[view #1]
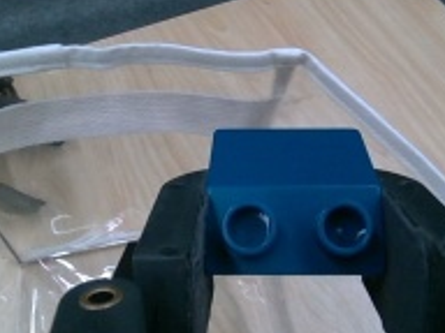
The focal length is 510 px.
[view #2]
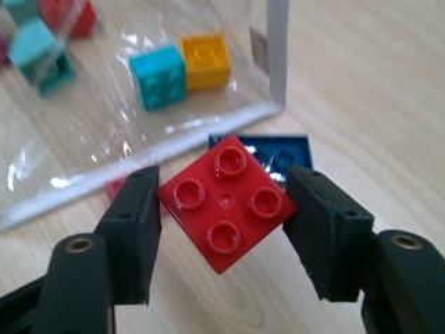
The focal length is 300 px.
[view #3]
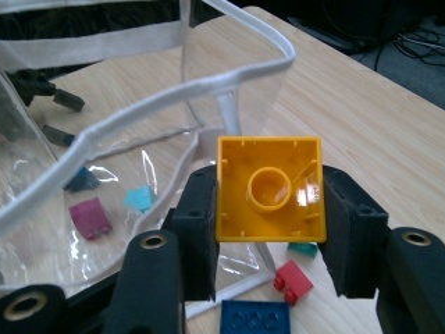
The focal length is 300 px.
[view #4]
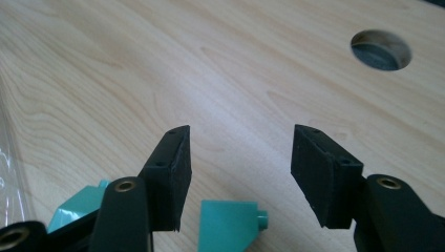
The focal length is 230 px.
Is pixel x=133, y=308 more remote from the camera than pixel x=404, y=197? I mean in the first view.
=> no
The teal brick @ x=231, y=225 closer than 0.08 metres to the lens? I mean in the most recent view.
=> no
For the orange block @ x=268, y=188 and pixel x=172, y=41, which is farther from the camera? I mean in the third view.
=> Looking at the orange block @ x=268, y=188 and pixel x=172, y=41, the one further back is pixel x=172, y=41.
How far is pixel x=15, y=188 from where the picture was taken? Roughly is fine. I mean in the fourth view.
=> In camera coordinates, pixel x=15, y=188 has a depth of 0.16 metres.
